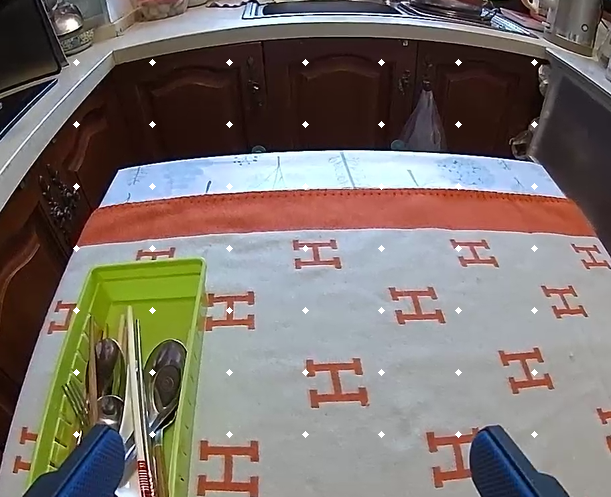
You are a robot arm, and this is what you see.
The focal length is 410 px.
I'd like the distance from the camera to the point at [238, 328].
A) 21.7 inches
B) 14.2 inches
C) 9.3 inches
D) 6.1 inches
B

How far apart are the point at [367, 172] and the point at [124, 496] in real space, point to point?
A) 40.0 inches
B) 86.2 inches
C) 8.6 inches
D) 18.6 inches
D

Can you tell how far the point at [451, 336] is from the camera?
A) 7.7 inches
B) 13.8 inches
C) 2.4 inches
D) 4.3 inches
B

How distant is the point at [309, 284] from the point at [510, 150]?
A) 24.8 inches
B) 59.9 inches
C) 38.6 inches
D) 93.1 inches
C

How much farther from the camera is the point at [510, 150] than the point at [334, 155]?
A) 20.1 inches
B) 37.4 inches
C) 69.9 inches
A

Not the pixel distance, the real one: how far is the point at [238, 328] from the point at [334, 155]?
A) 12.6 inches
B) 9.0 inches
A

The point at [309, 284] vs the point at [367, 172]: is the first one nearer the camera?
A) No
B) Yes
B

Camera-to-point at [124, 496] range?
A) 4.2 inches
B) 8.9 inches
B

